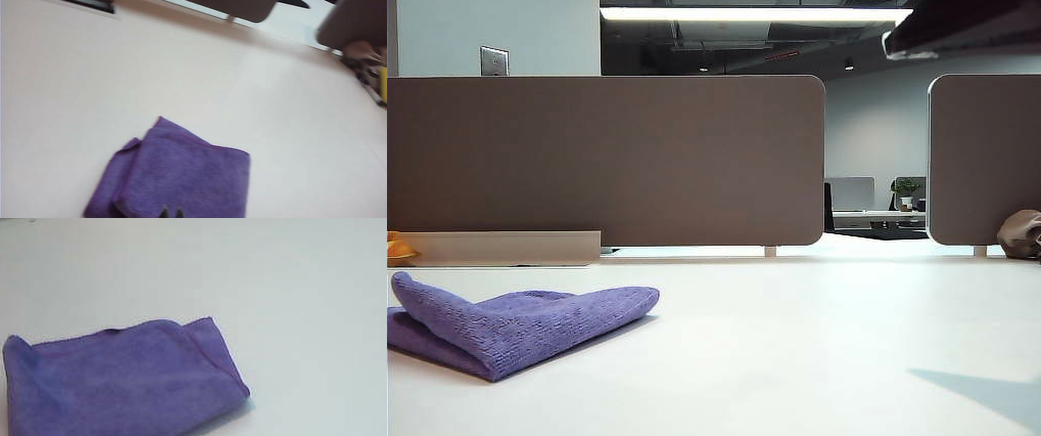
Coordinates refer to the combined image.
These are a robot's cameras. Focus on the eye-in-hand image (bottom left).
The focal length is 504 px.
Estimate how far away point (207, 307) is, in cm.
51.3
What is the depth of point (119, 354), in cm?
44.3
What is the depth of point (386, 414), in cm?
37.1
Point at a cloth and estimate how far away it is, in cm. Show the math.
Position in the image: (112, 400)
Endpoints: (8, 426), (222, 337)
Size in pixels = √((222 − 8)² + (426 − 337)²) = 232 px
Physical size ≈ 18.7 cm
Distance from the camera = focal length × physical size / size in pixels = 504 × 18.7 / 232 = 40.6 cm
